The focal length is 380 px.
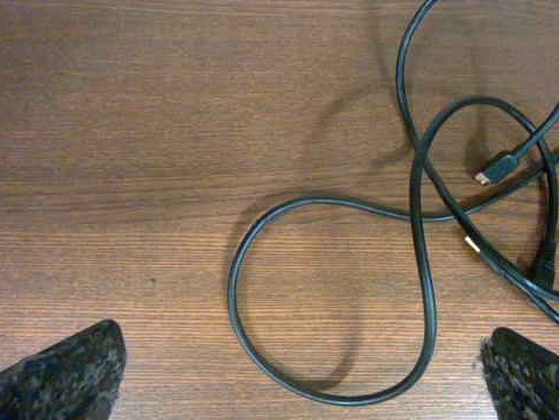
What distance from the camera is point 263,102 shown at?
0.28m

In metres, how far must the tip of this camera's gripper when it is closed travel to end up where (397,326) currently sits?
0.16

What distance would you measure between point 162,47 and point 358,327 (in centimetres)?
25.1

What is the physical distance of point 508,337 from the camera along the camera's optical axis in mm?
84

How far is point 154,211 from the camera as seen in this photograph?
0.27 metres

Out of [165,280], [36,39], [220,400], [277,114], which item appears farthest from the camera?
[36,39]

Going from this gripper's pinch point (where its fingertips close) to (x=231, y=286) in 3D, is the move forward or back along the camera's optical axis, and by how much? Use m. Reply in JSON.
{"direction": "forward", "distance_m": 0.150}

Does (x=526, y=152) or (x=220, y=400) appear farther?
(x=526, y=152)

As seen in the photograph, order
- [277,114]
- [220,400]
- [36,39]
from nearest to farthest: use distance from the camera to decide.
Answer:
[220,400] < [277,114] < [36,39]

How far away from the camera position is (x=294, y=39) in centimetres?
29.5

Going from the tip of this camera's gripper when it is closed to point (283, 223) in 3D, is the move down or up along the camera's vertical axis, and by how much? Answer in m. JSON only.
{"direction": "up", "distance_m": 0.025}

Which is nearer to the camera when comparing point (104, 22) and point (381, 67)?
point (381, 67)

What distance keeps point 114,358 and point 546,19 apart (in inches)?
14.75

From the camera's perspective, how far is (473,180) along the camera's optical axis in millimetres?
256

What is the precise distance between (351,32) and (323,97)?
6.3 centimetres

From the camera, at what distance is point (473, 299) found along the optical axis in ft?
0.77

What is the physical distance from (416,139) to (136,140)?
20.0cm

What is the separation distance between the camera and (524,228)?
0.804ft

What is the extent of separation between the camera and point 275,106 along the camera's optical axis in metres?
0.28

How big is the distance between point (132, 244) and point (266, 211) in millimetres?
91

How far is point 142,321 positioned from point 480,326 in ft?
0.70

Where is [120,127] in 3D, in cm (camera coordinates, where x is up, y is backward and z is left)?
(5.9, -28.3, 11.4)

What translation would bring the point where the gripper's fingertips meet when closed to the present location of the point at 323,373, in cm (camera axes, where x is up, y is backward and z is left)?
(-6.7, -13.6, -2.0)

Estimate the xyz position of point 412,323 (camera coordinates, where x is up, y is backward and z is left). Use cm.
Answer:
(-7.3, -23.4, -8.5)

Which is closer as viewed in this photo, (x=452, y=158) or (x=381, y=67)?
(x=452, y=158)

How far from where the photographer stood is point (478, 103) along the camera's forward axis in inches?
10.69

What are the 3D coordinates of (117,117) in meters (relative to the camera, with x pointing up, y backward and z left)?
(0.067, -0.285, 0.117)
